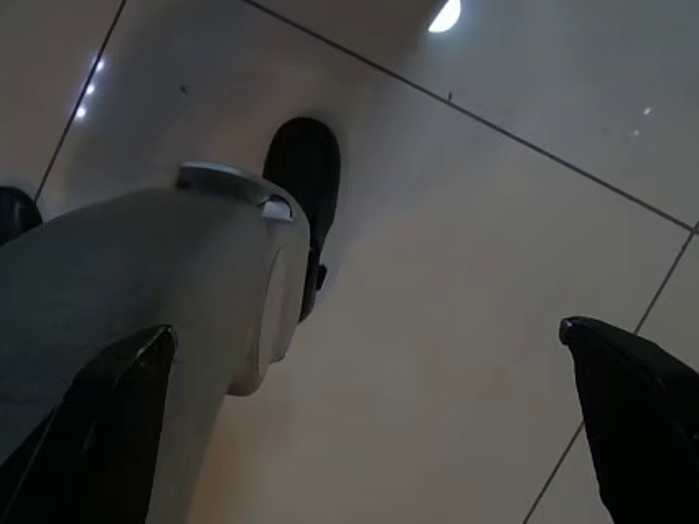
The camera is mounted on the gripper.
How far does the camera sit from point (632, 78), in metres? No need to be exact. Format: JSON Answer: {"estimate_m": 0.62}
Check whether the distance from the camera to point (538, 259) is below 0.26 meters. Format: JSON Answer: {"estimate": false}
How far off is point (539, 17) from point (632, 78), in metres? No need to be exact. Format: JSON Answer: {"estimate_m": 0.10}
